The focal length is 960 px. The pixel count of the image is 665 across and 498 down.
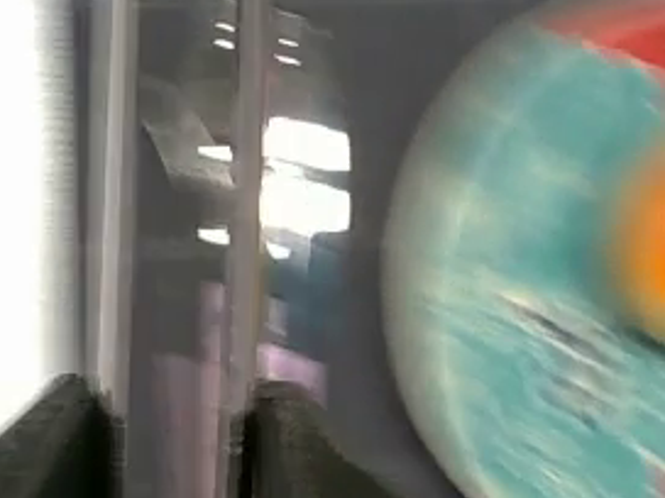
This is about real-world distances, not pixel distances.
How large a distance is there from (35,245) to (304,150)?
101 millimetres

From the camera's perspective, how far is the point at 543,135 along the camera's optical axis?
1.157 feet

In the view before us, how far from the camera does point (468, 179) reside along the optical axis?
1.107 ft

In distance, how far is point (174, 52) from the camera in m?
0.34

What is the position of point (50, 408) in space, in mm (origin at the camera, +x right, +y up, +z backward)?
(-38, -21, -124)

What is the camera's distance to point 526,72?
1.132ft

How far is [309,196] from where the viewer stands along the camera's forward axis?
345 mm

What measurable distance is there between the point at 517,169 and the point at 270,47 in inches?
3.82

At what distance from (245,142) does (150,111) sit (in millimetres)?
35

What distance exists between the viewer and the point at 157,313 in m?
0.33

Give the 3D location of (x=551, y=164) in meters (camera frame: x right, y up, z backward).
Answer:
(0.077, 0.030, -0.356)

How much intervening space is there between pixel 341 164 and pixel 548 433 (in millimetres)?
122

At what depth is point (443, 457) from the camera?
35.2cm

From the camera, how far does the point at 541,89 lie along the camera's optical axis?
0.35 m

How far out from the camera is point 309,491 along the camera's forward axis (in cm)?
9.5

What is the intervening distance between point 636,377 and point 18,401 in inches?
8.83

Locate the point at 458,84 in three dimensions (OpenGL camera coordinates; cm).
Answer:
(4.5, 6.0, -36.4)

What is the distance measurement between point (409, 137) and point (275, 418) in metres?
0.25
